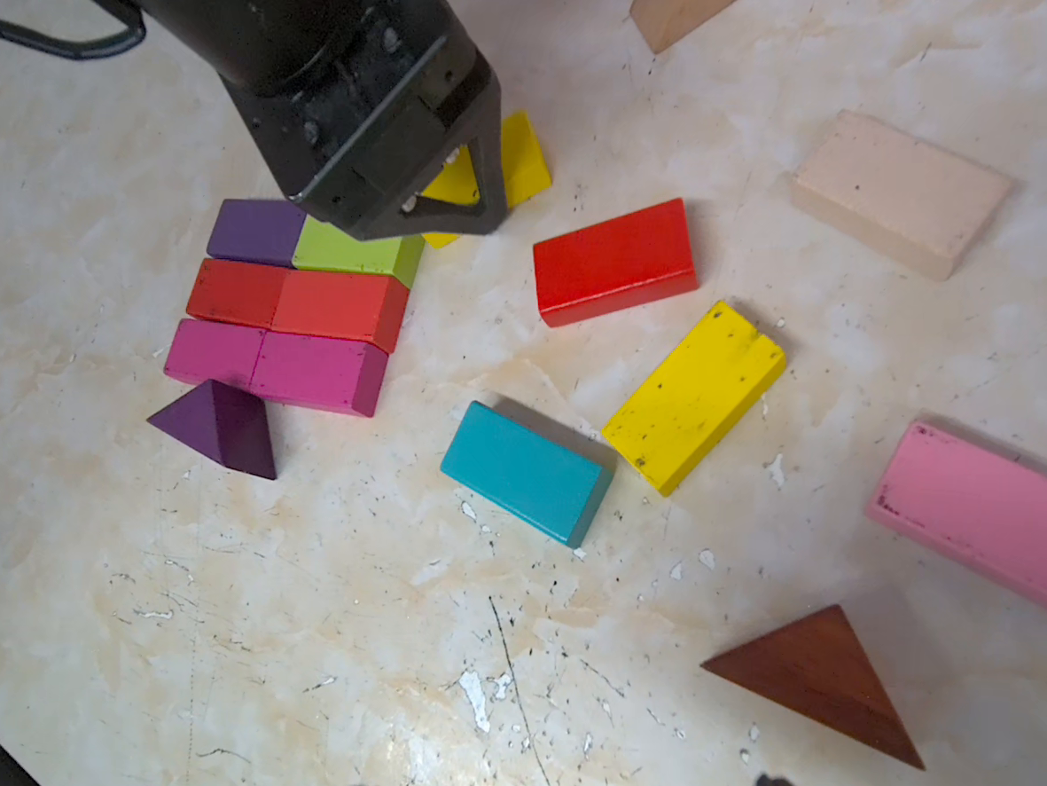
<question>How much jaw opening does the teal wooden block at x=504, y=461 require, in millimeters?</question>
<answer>Around 28 mm across.</answer>
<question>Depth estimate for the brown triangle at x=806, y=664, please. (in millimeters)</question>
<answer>It's roughly 165 mm from the lens.</answer>
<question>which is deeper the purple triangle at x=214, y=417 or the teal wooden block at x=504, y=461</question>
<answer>The purple triangle is the more distant one.</answer>
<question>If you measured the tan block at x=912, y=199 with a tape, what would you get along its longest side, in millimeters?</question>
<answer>That's around 60 mm.</answer>
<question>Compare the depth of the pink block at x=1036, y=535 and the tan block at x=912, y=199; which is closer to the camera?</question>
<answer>The nearer one is the pink block.</answer>
